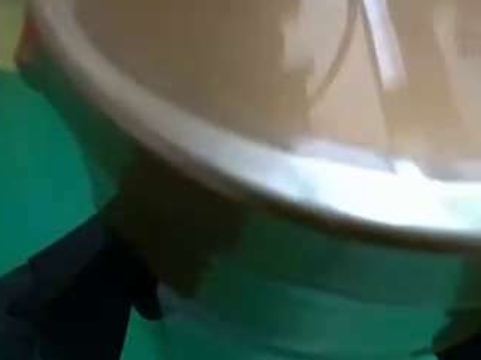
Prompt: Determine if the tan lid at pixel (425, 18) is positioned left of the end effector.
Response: No.

